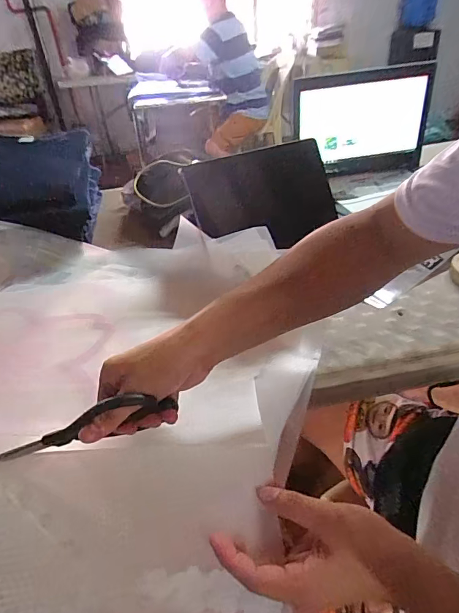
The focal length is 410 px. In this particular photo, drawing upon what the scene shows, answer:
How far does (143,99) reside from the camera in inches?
90.42

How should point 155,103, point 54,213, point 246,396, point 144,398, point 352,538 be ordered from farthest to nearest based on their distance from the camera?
point 155,103, point 54,213, point 246,396, point 144,398, point 352,538

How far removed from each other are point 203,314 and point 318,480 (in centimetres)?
50.1

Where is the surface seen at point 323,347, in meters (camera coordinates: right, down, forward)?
(0.119, 0.052, 0.521)

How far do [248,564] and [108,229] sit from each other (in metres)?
0.74

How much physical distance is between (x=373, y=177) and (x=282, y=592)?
90.9 centimetres

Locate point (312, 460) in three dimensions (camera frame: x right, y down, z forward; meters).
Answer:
(0.151, 0.280, 0.746)

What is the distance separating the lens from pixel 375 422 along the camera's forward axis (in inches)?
26.01

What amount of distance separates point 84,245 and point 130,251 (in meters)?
0.09

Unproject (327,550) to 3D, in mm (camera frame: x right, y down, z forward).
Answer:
(66, 166, 278)

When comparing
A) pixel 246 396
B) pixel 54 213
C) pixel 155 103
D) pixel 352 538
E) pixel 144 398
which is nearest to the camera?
pixel 352 538

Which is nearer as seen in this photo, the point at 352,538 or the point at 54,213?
the point at 352,538

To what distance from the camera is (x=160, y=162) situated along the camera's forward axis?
0.84 m

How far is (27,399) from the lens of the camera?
0.44m

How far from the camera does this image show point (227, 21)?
96.17 inches

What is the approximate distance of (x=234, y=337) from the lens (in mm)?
375

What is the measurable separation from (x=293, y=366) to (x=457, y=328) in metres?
0.24

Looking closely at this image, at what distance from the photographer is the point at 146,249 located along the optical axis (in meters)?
0.69

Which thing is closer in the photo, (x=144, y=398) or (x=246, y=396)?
(x=144, y=398)

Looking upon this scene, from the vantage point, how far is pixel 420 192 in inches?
13.44

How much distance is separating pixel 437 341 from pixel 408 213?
0.25 metres

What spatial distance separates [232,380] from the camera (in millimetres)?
472

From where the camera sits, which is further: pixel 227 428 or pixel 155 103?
pixel 155 103
